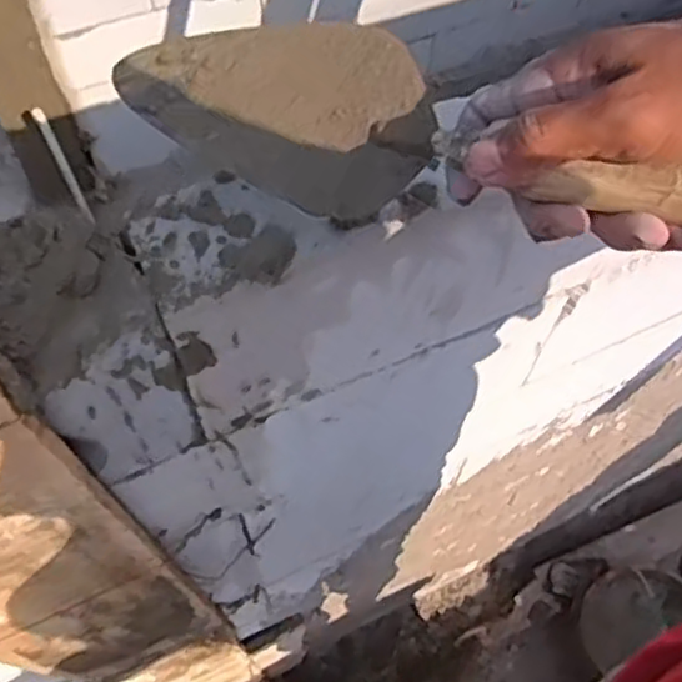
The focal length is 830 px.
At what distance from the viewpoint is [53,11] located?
1970 mm

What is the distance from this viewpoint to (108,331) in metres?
0.438

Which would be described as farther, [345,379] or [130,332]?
[345,379]

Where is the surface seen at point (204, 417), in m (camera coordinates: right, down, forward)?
(-0.093, 0.052, 0.581)

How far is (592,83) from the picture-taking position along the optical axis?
318 millimetres

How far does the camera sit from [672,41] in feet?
0.965

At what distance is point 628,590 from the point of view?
1.863 m

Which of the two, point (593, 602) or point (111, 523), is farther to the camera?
point (593, 602)

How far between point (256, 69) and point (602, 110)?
18.2 centimetres

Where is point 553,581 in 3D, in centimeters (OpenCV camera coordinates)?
(50.2, 56.4, 198.0)

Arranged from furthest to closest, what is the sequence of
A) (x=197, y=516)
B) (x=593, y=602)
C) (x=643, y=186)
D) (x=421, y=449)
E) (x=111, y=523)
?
(x=593, y=602)
(x=421, y=449)
(x=197, y=516)
(x=111, y=523)
(x=643, y=186)

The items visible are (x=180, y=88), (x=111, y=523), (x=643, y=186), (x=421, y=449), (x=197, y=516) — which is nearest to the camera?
(x=643, y=186)

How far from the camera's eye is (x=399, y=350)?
0.628 m

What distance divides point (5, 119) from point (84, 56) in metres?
0.277

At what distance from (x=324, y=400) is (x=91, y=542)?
196mm

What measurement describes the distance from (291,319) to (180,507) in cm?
27.1

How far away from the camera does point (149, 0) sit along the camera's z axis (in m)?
2.046

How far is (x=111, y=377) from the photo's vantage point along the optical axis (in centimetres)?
47.5

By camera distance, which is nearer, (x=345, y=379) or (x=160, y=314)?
(x=160, y=314)

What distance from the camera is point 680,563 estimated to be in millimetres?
2034

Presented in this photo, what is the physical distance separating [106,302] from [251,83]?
0.135m

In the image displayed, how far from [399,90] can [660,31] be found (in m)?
0.139

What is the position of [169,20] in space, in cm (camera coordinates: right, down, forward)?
(-43.3, -80.9, 208.4)
